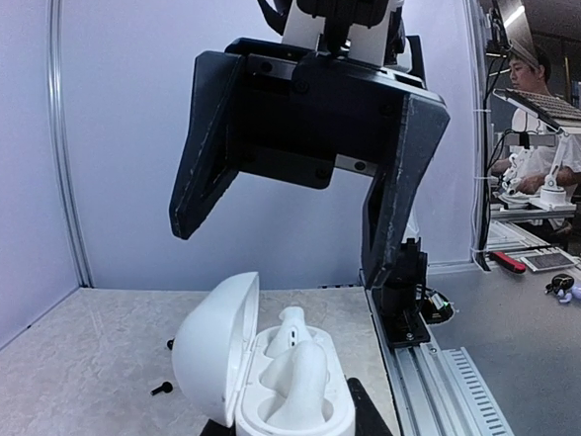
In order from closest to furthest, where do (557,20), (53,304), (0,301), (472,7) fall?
1. (0,301)
2. (472,7)
3. (53,304)
4. (557,20)

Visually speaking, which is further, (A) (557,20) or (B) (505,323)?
(A) (557,20)

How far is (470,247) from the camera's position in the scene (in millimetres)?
769

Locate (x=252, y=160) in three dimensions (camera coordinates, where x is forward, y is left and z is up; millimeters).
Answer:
(161, 18, 27)

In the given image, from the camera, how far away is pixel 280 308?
2.143 ft

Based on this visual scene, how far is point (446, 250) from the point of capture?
0.777 meters

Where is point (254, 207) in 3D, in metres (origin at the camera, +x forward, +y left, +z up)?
(0.781, 0.081, 0.024)

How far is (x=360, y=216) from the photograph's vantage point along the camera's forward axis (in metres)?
0.773

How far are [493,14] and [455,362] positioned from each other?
1.942ft

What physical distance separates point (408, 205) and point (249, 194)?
26.53 inches

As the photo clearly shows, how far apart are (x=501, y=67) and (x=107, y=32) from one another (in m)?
0.918

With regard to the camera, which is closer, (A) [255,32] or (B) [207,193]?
(B) [207,193]

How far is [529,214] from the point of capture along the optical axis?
107.6 centimetres

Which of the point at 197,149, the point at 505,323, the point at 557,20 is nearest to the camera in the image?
the point at 197,149

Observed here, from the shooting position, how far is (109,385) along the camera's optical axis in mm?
432

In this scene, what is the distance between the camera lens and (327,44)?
0.155m

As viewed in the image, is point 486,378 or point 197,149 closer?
point 197,149

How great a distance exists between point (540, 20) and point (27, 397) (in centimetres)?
583.5

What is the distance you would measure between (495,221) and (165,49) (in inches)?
43.94

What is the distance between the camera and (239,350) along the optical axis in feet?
0.255

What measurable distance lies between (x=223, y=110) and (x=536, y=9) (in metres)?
5.360

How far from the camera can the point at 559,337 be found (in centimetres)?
42.7

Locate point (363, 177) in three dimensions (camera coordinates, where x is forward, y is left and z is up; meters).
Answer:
(0.752, -0.159, 0.089)
